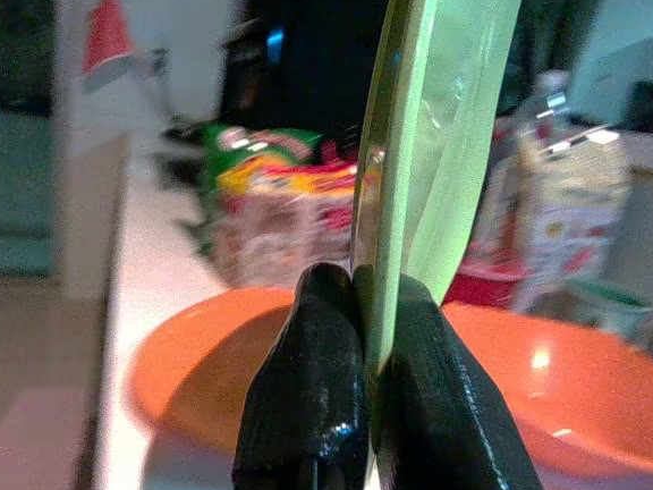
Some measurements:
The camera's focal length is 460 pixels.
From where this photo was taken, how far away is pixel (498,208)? 53.2 cm
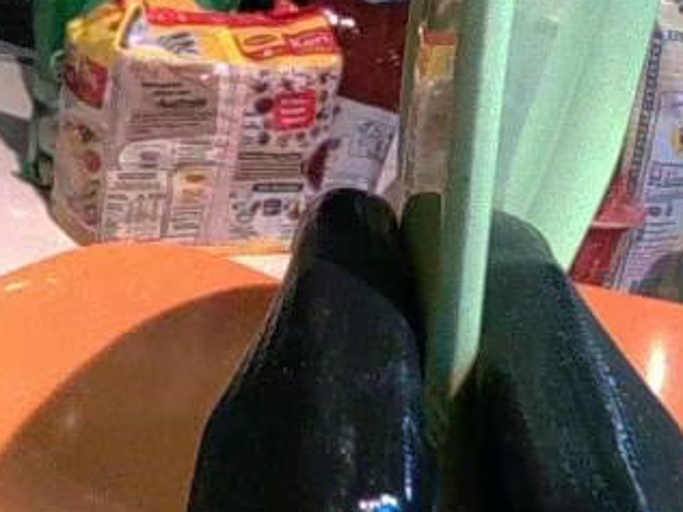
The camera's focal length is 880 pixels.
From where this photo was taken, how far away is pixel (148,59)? 44.6 cm
